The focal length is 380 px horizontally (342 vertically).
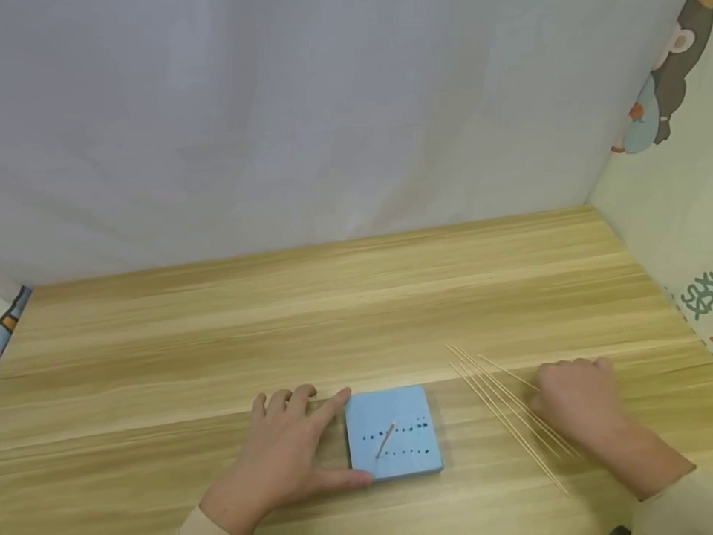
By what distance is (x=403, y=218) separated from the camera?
64.7 cm

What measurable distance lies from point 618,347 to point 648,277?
147 mm

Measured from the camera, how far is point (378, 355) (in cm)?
53.7

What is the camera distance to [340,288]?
61.4cm

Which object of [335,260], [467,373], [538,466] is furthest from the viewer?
[335,260]

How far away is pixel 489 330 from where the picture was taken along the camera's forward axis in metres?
0.53

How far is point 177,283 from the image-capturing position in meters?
0.64

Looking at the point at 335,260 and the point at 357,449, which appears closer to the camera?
the point at 357,449

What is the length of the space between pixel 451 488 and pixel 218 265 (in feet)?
1.64

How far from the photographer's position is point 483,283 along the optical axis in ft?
1.91

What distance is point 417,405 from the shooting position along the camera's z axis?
44.5cm

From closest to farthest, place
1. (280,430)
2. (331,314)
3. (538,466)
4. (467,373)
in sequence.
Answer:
(280,430) → (538,466) → (467,373) → (331,314)

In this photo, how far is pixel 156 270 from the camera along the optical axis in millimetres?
659

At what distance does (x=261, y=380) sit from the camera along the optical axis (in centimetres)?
53.2

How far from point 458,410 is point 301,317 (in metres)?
0.27

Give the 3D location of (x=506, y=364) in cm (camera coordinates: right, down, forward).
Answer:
(20.0, 14.4, 50.4)

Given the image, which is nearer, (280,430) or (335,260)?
(280,430)

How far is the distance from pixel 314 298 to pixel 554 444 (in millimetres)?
385

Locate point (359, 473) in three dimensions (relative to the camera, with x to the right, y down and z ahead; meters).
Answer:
(0.003, 0.237, 0.390)

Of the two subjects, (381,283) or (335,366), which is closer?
(335,366)

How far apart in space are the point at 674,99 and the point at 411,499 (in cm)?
63.3

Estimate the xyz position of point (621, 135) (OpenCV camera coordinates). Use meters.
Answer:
(0.408, -0.225, 0.579)

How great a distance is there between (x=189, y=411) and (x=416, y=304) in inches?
13.97
